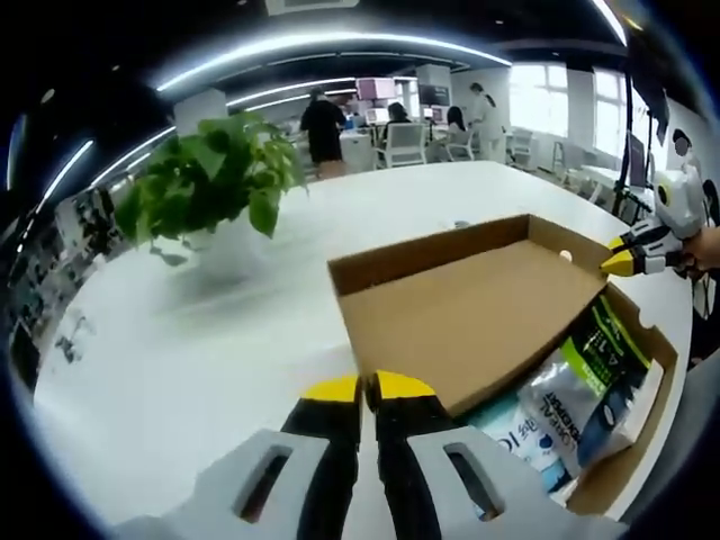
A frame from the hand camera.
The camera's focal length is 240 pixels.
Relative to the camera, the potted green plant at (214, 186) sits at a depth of 10.4 inches.
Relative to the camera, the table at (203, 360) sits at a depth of 10.1 inches.
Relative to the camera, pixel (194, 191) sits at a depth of 9.6 inches.
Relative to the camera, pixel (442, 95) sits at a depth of 116.2 inches.
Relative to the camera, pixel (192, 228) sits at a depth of 10.9 inches.
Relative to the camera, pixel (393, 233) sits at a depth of 18.9 inches.
